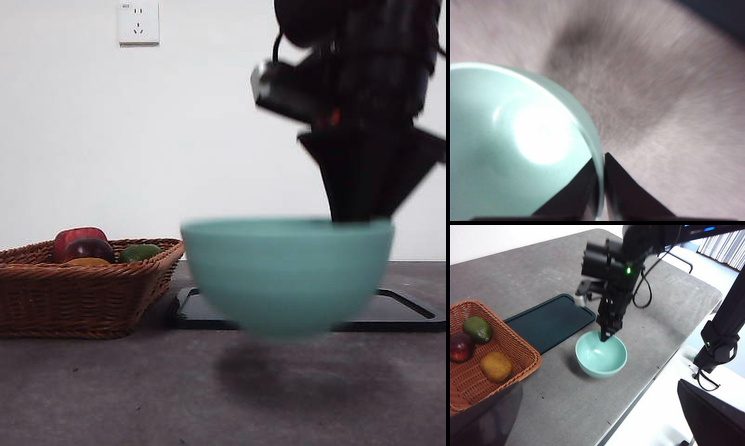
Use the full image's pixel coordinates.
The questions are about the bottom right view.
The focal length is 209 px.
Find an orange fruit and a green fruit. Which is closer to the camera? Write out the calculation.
Orange fruit: pixel (496, 366), depth ~ 45.0 cm
Green fruit: pixel (478, 329), depth ~ 50.2 cm
Compare the depths: 45.0 < 50.2
Closer: orange fruit
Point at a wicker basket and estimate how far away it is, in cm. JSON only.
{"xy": [518, 349], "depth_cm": 50.0}
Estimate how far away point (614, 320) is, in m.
0.47
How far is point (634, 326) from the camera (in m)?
0.70
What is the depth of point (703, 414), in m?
0.10
